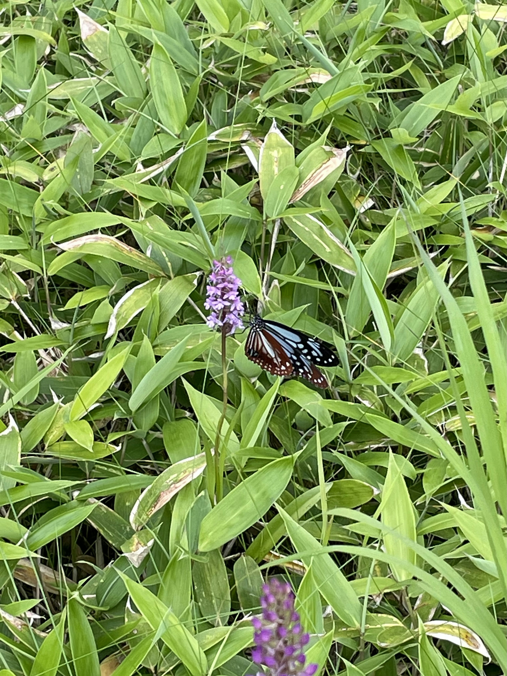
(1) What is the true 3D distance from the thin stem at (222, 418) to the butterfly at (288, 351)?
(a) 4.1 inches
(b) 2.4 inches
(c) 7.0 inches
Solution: (a) 4.1 inches
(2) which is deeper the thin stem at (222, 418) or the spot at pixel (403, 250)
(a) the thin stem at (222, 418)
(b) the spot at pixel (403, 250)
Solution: (b) the spot at pixel (403, 250)
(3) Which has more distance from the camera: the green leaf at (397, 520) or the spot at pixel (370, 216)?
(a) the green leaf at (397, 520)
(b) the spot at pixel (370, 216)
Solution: (b) the spot at pixel (370, 216)
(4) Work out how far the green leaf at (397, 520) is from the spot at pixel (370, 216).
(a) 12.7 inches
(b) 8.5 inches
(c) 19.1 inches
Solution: (a) 12.7 inches
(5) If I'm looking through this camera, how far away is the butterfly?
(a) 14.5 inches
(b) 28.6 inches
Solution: (b) 28.6 inches
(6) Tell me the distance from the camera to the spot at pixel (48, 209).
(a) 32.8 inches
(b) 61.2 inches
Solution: (a) 32.8 inches
